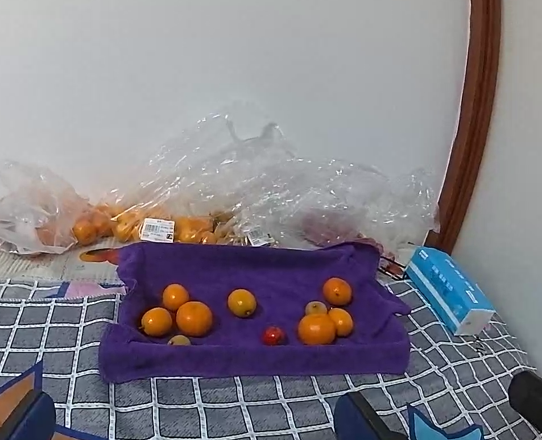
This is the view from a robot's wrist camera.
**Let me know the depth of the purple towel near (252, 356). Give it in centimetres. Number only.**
32.2

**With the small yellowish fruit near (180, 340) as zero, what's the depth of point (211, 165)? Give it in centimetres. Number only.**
23.5

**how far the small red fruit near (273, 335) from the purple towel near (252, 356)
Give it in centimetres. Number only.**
5.0

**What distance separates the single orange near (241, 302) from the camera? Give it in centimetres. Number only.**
39.9

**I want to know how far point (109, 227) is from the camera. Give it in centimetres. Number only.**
53.1

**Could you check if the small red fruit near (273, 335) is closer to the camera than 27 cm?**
nope

